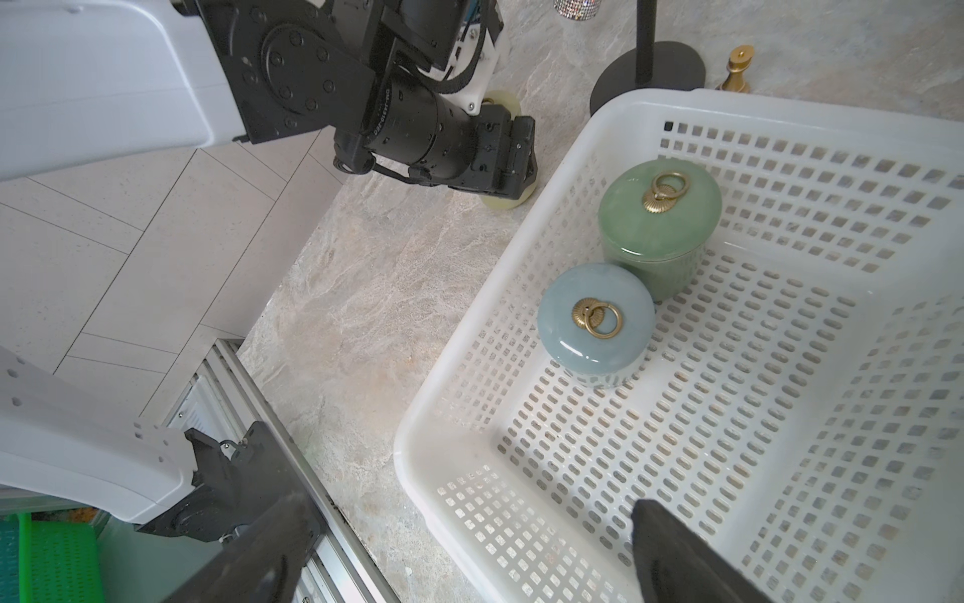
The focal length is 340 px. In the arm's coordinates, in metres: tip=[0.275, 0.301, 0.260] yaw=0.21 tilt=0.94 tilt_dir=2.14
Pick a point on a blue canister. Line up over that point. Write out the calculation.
Blue canister: pixel (597, 312)
Where the gripper would land: (590, 480)
Offset right in the image: about 0.032 m
Offset up in the image: about 0.105 m
Image right, in the arm's axes = (cos(yaw), sin(yaw)) = (cos(0.21), sin(0.21)) = (0.978, 0.208)
Image up, in the arm's axes = (-sin(yaw), cos(yaw)) = (-0.208, 0.978)
Move = offset right * image right + offset up * image up = 0.032 * (0.978, 0.208) + 0.105 * (-0.208, 0.978) = (0.009, 0.109) m
Target = tip + move = (0.275, 0.301) + (0.009, 0.109) = (0.284, 0.410) m
Length of the move = sqrt(0.009^2 + 0.109^2) = 0.109 m
Lined up before the move (within 0.02 m)? 0.109 >= 0.02, so no
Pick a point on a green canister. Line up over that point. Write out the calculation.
Green canister: pixel (660, 206)
Where the gripper would land: (590, 480)
Offset right in the image: about 0.083 m
Offset up in the image: about 0.170 m
Image right, in the arm's axes = (cos(yaw), sin(yaw)) = (cos(0.21), sin(0.21)) = (0.978, 0.208)
Image up, in the arm's axes = (-sin(yaw), cos(yaw)) = (-0.208, 0.978)
Move = offset right * image right + offset up * image up = 0.083 * (0.978, 0.208) + 0.170 * (-0.208, 0.978) = (0.046, 0.184) m
Target = tip + move = (0.275, 0.301) + (0.046, 0.184) = (0.321, 0.485) m
Length of the move = sqrt(0.046^2 + 0.184^2) = 0.190 m
Lined up before the move (within 0.02 m)? 0.190 >= 0.02, so no
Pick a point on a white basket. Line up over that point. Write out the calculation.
White basket: pixel (785, 417)
Where the gripper would land: (590, 480)
Offset right in the image: about 0.146 m
Offset up in the image: about 0.042 m
Image right, in the arm's axes = (cos(yaw), sin(yaw)) = (cos(0.21), sin(0.21)) = (0.978, 0.208)
Image up, in the arm's axes = (-sin(yaw), cos(yaw)) = (-0.208, 0.978)
Move = offset right * image right + offset up * image up = 0.146 * (0.978, 0.208) + 0.042 * (-0.208, 0.978) = (0.134, 0.071) m
Target = tip + move = (0.275, 0.301) + (0.134, 0.071) = (0.409, 0.372) m
Length of the move = sqrt(0.134^2 + 0.071^2) = 0.152 m
Lined up before the move (within 0.02 m)? 0.152 >= 0.02, so no
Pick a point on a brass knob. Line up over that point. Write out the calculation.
Brass knob: pixel (741, 55)
Where the gripper would land: (590, 480)
Offset right in the image: about 0.180 m
Offset up in the image: about 0.331 m
Image right, in the arm's axes = (cos(yaw), sin(yaw)) = (cos(0.21), sin(0.21)) = (0.978, 0.208)
Image up, in the arm's axes = (-sin(yaw), cos(yaw)) = (-0.208, 0.978)
Move = offset right * image right + offset up * image up = 0.180 * (0.978, 0.208) + 0.331 * (-0.208, 0.978) = (0.107, 0.361) m
Target = tip + move = (0.275, 0.301) + (0.107, 0.361) = (0.382, 0.662) m
Length of the move = sqrt(0.107^2 + 0.361^2) = 0.377 m
Lined up before the move (within 0.02 m)? 0.377 >= 0.02, so no
